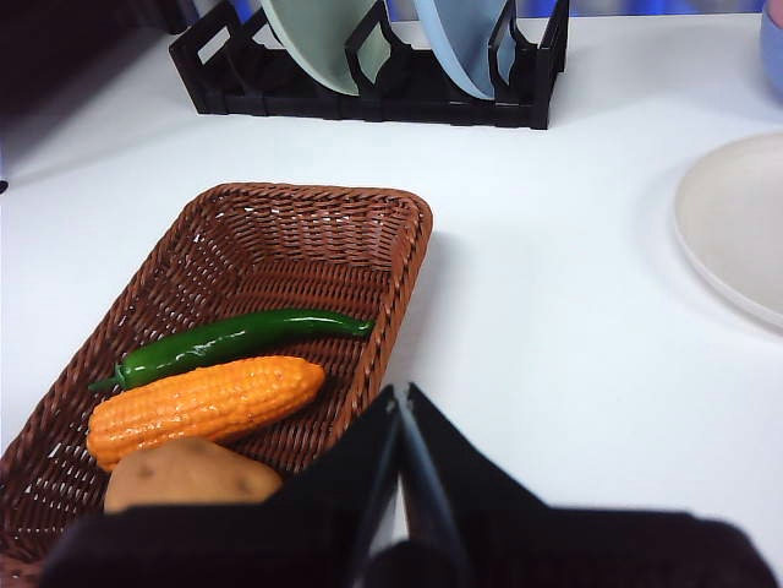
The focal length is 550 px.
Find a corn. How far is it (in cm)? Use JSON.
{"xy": [202, 404], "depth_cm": 31.4}
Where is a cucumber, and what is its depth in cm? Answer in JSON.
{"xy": [234, 342], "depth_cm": 36.4}
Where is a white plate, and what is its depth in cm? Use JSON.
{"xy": [742, 222], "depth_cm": 41.2}
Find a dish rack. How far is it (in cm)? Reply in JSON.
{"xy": [416, 107], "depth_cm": 57.5}
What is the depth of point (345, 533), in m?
0.067
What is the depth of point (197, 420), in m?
0.311
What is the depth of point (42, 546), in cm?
29.7
